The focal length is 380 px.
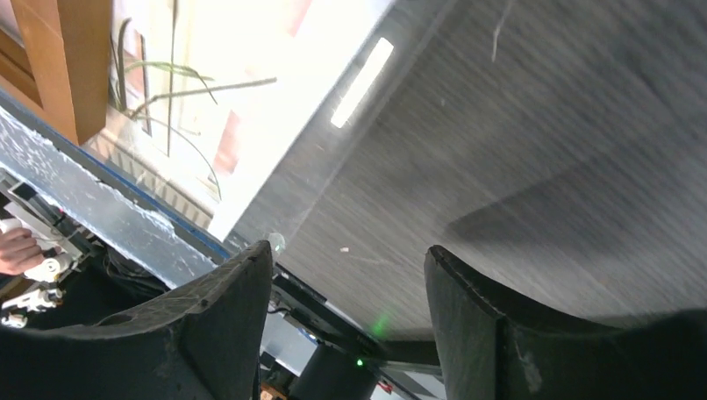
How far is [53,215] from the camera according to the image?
776mm

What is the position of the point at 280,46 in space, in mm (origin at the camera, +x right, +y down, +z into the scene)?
(-23, -48, 120)

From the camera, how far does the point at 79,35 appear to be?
14.1cm

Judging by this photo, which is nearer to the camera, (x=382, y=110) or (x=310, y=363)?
(x=382, y=110)

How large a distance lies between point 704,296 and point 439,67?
0.335ft

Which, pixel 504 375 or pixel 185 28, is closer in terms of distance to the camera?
pixel 504 375

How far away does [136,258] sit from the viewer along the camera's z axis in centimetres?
69.5

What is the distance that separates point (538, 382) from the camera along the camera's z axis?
0.058 meters

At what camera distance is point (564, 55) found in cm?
8.0

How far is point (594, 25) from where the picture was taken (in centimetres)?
7.3

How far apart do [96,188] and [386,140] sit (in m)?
0.406

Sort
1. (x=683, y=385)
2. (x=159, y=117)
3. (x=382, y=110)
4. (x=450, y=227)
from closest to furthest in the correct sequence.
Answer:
(x=683, y=385) < (x=382, y=110) < (x=450, y=227) < (x=159, y=117)

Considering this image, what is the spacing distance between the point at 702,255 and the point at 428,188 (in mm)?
78

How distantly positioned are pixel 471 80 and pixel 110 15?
0.447 ft

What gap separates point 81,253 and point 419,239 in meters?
1.104

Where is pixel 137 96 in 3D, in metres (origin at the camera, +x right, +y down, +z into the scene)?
(-0.112, -0.054, 0.196)

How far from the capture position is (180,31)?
140mm

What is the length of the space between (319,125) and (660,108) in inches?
3.89

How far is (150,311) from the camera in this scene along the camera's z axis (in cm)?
8.0

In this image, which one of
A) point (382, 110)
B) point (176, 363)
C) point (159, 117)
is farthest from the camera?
point (159, 117)

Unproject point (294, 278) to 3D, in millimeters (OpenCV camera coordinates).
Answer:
(-47, 63, 304)

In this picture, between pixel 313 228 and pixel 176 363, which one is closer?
pixel 176 363

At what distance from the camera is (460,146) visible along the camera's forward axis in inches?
4.49
